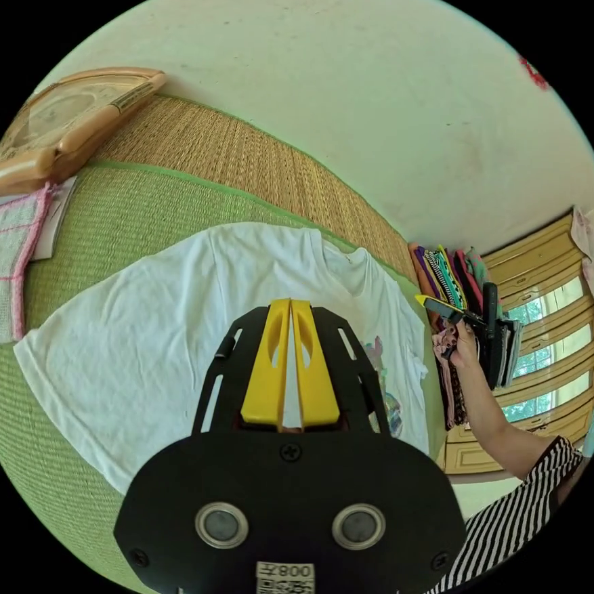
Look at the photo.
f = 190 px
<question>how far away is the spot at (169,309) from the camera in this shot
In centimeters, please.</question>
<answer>15.5 centimeters.</answer>
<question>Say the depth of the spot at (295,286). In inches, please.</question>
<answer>10.7 inches.</answer>
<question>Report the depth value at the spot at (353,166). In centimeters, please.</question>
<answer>51.4 centimeters.</answer>
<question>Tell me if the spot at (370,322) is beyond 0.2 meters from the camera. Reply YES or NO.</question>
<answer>YES.</answer>
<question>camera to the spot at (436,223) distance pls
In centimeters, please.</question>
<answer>77.2 centimeters.</answer>
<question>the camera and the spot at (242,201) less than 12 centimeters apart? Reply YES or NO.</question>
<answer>NO.</answer>
